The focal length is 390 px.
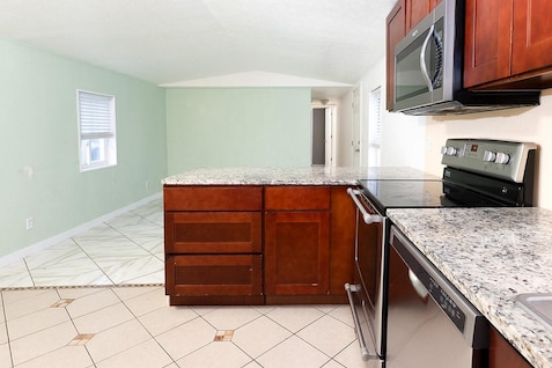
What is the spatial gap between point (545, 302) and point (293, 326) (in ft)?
6.04

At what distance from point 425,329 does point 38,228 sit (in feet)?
13.5

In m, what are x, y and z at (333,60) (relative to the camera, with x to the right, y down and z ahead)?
(0.74, -1.55, 4.91)

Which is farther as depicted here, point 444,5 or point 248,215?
point 248,215

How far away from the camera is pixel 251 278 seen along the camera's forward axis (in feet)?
8.29

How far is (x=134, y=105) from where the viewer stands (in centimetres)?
614

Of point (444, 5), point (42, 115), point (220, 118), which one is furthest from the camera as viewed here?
point (220, 118)

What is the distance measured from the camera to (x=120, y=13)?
11.3 ft

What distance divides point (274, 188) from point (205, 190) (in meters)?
0.43

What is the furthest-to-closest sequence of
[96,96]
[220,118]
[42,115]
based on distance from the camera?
[220,118]
[96,96]
[42,115]

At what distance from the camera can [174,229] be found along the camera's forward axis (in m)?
2.52

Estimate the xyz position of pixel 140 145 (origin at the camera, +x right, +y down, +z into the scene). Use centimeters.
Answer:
(-211, -61, 634)

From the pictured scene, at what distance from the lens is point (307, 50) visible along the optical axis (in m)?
4.61

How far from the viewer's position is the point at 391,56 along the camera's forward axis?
100 inches

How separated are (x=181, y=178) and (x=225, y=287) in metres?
0.75

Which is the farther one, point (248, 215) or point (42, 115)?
point (42, 115)

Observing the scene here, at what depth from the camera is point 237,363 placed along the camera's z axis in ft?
6.48

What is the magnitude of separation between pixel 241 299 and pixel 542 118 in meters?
2.00

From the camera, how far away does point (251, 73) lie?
22.5 feet

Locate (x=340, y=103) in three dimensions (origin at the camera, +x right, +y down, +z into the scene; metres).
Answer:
(1.50, -1.85, 8.94)

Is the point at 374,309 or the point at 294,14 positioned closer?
the point at 374,309

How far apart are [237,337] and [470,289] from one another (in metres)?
1.75

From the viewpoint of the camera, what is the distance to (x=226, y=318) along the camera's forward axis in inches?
97.5
